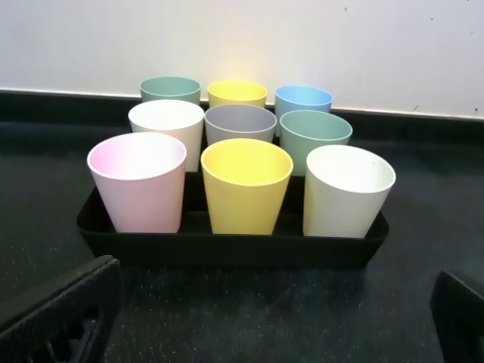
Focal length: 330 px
Only counting the approach direction, the yellow cup at [248, 165] is forward of the fingertip plane by 8 inches.
The lateral move that lines the hand up with the yellow cup at [248, 165] is 1 inch left.
In the left-right direction, the white cup at [349, 174] is displaced from the claw by 3 inches right.
The approach depth from the fingertips to the white cup at [349, 174] is about 8 inches.
